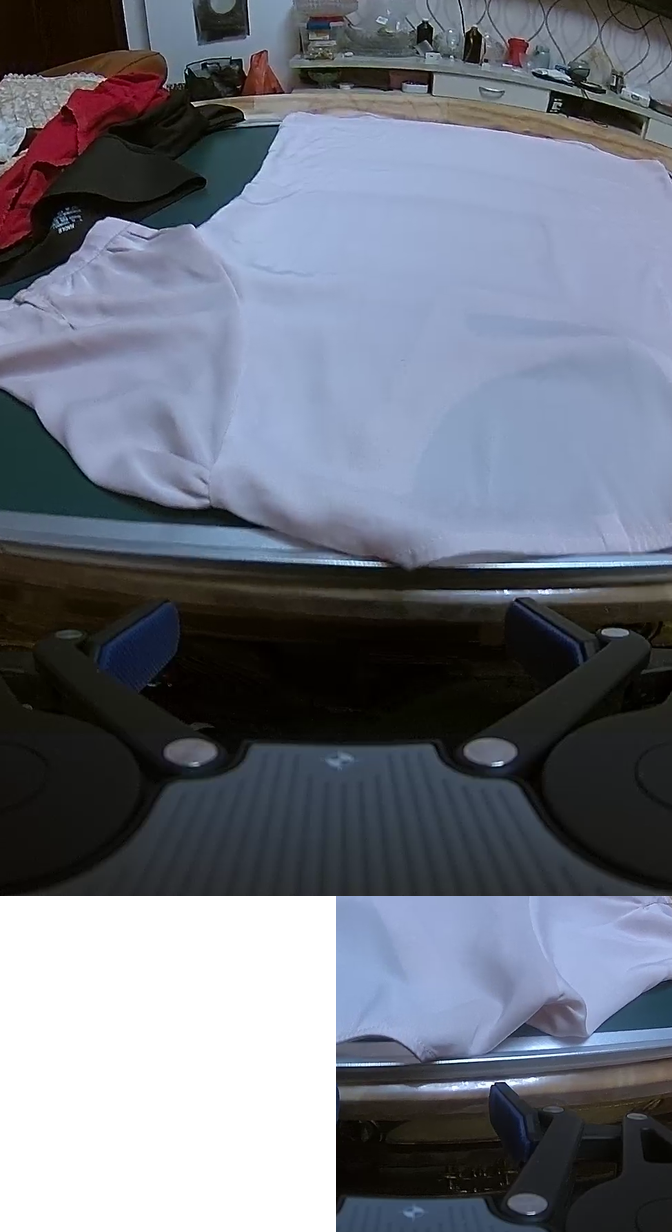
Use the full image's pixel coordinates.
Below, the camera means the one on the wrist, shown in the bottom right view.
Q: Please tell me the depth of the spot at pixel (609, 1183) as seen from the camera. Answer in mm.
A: It's roughly 69 millimetres from the lens.
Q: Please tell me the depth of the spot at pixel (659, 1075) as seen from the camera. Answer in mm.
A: It's roughly 260 millimetres from the lens.
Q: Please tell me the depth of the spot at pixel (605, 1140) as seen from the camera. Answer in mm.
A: It's roughly 91 millimetres from the lens.
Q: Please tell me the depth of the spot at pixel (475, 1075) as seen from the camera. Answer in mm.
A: It's roughly 210 millimetres from the lens.
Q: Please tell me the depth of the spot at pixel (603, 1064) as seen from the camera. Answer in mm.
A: It's roughly 241 millimetres from the lens.
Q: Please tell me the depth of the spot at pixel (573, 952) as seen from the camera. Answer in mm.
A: It's roughly 269 millimetres from the lens.
